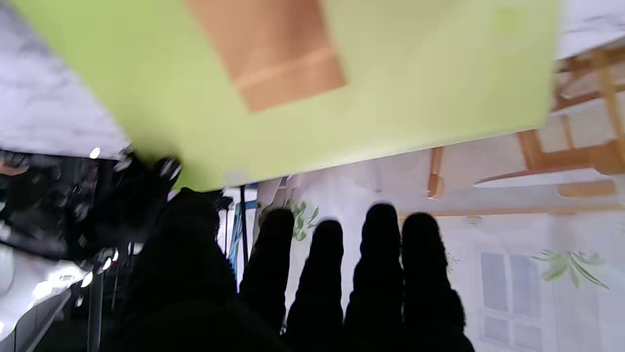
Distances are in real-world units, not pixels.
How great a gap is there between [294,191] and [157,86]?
612mm

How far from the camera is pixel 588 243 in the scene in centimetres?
38.0

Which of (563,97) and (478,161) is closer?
(563,97)

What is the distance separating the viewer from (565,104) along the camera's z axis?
400 mm

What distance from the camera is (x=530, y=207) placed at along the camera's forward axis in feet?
1.437

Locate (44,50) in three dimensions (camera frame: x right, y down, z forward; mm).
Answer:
(-280, -146, 279)

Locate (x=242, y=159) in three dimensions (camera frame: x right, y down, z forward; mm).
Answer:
(-56, -24, 232)

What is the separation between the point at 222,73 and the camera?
18.3 centimetres

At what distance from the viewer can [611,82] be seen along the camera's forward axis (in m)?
0.356

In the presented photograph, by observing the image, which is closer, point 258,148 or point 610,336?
point 258,148

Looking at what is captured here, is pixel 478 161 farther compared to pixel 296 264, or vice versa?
pixel 296 264

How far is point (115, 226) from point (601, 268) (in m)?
0.610

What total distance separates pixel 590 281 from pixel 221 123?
20.94 inches

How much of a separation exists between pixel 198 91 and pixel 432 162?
19.93 inches

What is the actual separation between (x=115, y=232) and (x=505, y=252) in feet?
1.854

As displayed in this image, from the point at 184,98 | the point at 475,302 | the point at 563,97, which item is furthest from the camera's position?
the point at 475,302

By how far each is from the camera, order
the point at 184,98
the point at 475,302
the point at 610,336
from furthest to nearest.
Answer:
the point at 475,302
the point at 610,336
the point at 184,98

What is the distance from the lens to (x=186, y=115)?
0.210 meters

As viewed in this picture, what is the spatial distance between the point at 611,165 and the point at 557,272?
17.0 centimetres

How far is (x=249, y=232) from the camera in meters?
1.033

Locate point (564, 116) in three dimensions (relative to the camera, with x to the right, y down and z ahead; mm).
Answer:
(396, -108, 404)

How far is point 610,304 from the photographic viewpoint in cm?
35.4

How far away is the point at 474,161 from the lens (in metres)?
0.506
